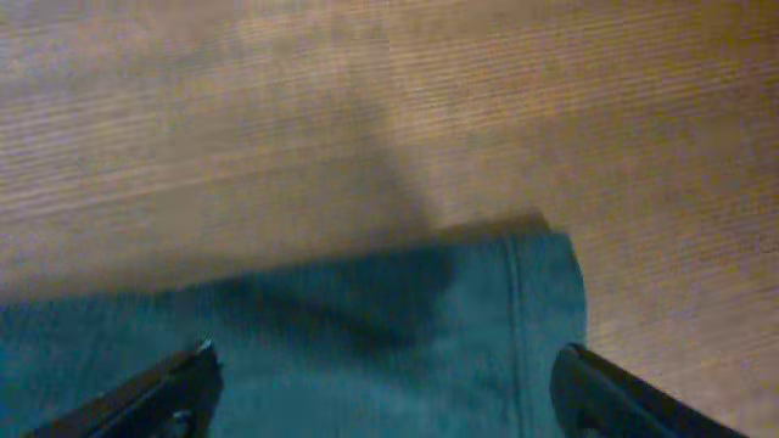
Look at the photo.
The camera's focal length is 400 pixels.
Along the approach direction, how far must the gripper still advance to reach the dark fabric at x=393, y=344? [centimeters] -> Approx. 3.4 cm
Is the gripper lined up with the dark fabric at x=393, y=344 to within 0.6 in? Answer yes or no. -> No
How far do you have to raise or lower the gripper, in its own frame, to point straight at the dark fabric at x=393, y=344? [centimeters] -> 2.6 cm down
